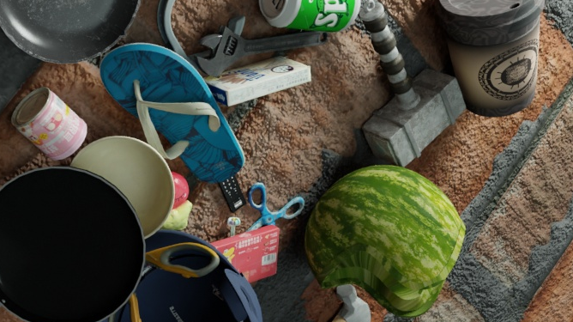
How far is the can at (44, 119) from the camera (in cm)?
102.7
